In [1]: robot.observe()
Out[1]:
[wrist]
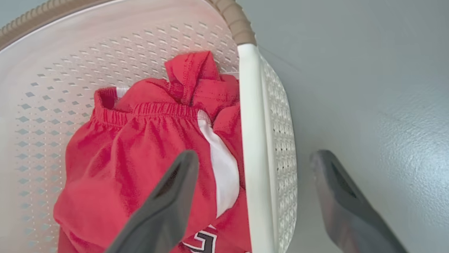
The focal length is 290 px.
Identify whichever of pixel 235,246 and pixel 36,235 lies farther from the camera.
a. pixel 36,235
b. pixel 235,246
a
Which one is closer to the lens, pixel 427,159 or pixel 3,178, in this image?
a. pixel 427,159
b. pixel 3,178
a
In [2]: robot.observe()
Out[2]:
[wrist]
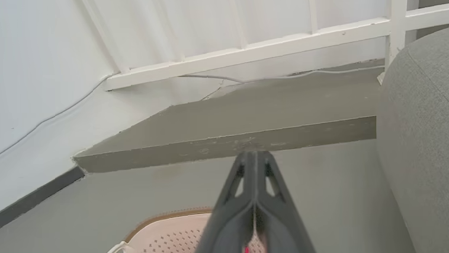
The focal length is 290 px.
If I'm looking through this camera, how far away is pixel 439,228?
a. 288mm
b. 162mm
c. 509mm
a
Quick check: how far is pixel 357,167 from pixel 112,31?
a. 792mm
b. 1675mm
a
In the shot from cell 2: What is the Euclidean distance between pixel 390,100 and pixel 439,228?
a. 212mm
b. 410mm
a
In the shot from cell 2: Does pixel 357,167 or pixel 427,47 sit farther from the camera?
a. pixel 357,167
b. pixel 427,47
a
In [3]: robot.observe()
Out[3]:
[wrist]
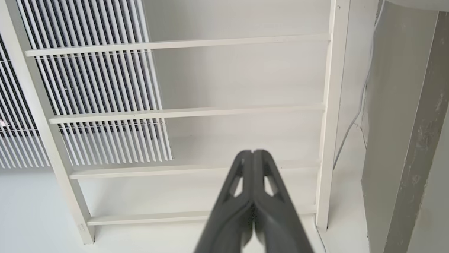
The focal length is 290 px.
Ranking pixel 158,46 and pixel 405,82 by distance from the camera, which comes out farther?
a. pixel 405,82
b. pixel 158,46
b
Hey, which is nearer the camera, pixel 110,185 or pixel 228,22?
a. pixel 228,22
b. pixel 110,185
a
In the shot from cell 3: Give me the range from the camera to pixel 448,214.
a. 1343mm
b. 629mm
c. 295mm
b
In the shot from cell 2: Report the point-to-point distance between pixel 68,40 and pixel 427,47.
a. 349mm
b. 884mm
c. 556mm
b
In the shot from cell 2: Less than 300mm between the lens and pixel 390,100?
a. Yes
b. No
b
